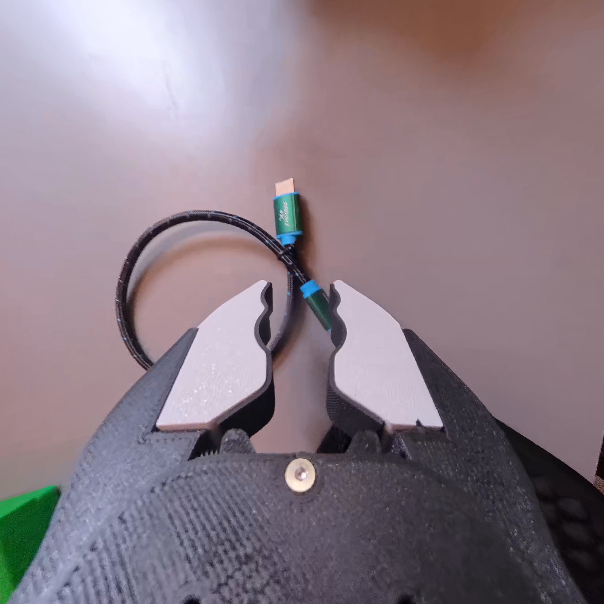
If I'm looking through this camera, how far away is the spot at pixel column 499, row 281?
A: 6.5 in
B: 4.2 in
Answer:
A: 6.5 in
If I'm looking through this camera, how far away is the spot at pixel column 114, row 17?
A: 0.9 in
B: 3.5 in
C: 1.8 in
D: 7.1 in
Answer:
D: 7.1 in
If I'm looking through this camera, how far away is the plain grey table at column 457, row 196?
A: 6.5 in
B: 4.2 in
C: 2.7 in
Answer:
A: 6.5 in
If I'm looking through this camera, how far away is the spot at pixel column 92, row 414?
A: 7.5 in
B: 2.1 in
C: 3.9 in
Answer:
A: 7.5 in
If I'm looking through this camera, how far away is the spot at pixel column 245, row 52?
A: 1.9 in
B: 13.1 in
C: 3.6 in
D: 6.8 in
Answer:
D: 6.8 in
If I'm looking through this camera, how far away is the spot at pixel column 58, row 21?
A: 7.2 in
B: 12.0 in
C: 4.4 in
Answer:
A: 7.2 in
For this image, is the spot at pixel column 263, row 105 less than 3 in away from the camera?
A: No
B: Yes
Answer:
A: No
